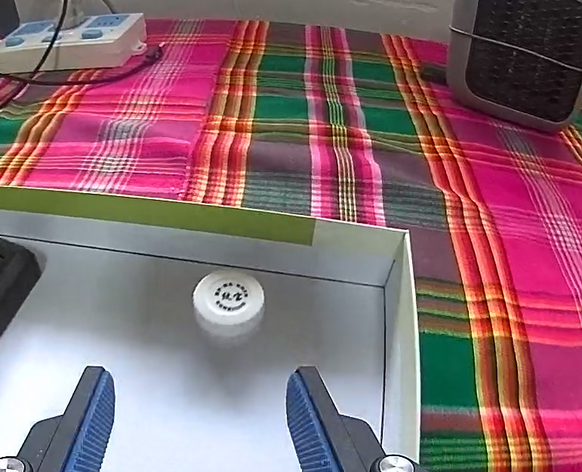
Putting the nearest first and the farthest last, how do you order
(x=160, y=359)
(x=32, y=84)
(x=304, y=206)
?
(x=160, y=359) → (x=304, y=206) → (x=32, y=84)

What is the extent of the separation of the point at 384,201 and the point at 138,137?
0.149m

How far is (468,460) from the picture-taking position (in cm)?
15.2

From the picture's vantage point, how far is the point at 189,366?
17.0 centimetres

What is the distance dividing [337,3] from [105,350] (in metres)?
0.476

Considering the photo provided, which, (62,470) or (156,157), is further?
(156,157)

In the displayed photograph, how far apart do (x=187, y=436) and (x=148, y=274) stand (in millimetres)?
78

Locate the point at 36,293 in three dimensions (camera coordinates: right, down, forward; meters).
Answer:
(-0.113, 0.025, 0.185)

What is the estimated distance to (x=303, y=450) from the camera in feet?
0.330

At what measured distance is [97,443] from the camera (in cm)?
9.0

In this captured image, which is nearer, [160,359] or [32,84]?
[160,359]

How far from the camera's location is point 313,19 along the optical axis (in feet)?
1.675

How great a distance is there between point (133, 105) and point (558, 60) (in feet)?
1.029

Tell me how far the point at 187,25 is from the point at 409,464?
0.446 meters

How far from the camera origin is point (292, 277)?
0.666 feet

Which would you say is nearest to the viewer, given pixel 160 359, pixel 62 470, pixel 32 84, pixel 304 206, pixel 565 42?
pixel 62 470

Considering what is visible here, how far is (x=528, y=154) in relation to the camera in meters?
0.308

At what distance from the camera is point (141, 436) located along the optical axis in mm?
148

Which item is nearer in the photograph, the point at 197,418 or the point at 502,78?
the point at 197,418

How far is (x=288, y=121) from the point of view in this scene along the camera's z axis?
0.297 meters

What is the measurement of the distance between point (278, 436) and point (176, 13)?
0.506 metres

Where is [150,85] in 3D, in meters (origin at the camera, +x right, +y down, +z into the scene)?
(-0.103, -0.117, 0.331)

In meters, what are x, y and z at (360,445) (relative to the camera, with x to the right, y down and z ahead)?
(0.016, 0.042, 0.087)
